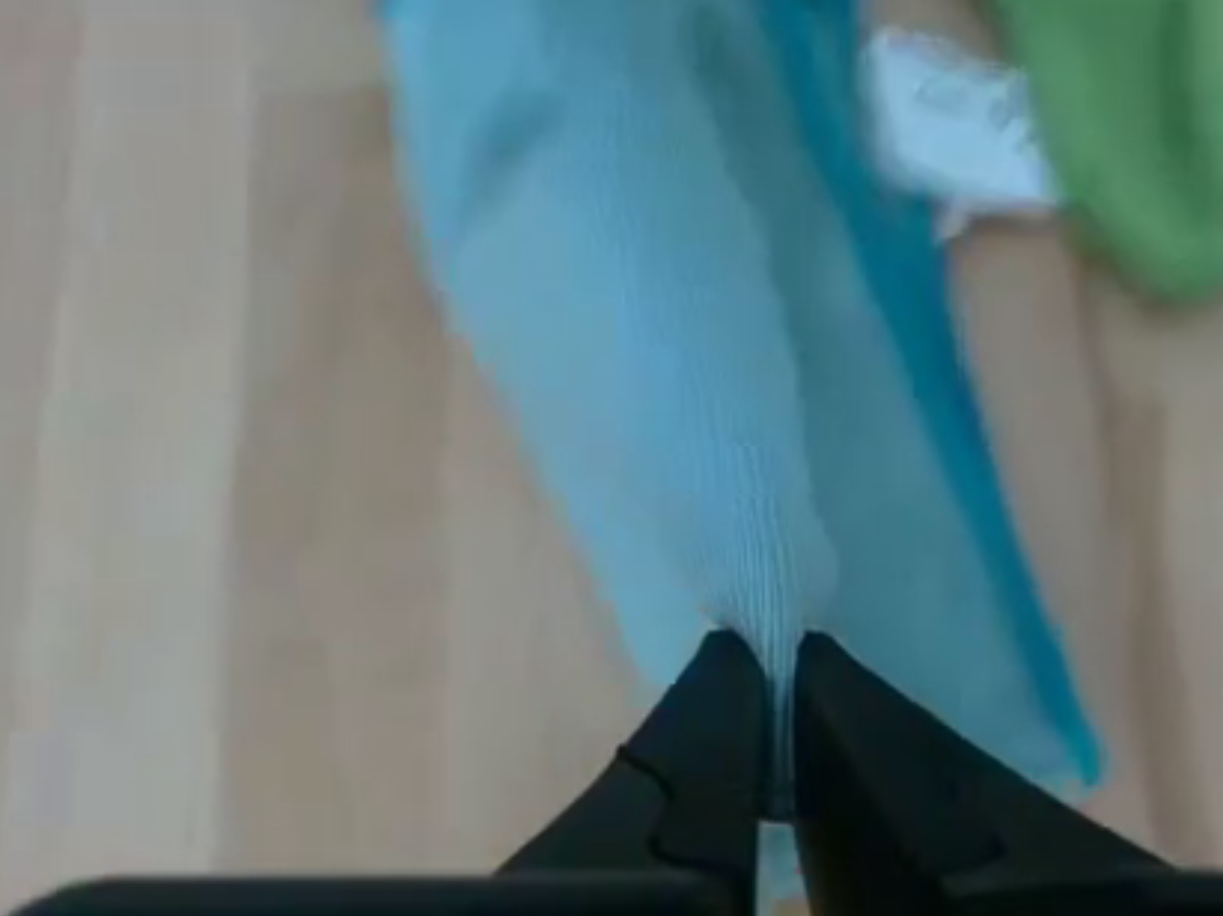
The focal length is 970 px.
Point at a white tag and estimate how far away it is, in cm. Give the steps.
Pixel: (956, 144)
Endpoints: (876, 135), (1026, 111)
Span in the image = √((1026 − 876)² + (135 − 111)²) = 152 px
Actual span ≈ 3.4 cm
Depth = focal length × actual span / span in the image = 970 × 3.4 / 152 = 21.7 cm
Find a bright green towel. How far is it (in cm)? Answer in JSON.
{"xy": [1206, 72], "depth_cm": 20.2}
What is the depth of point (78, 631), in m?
0.203
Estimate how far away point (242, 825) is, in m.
0.193
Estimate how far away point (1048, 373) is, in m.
0.202
